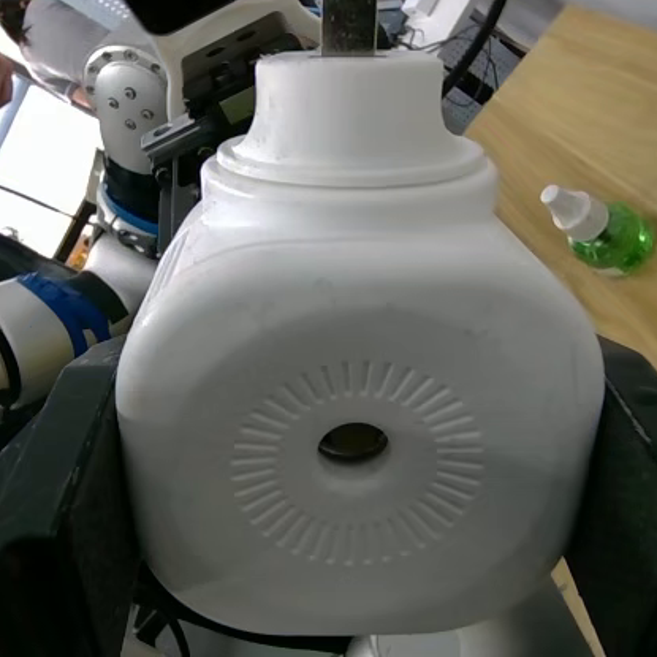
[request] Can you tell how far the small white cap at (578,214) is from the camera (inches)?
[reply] I'd say 15.1 inches.
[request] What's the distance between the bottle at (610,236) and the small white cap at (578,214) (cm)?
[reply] I get 2.6 centimetres.
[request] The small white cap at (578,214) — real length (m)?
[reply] It measures roughly 0.043 metres.
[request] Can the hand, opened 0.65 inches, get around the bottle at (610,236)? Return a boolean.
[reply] false
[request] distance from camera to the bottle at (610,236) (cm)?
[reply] It's about 38.9 centimetres away.
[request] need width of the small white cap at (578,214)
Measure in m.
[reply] I'd say 0.027 metres.
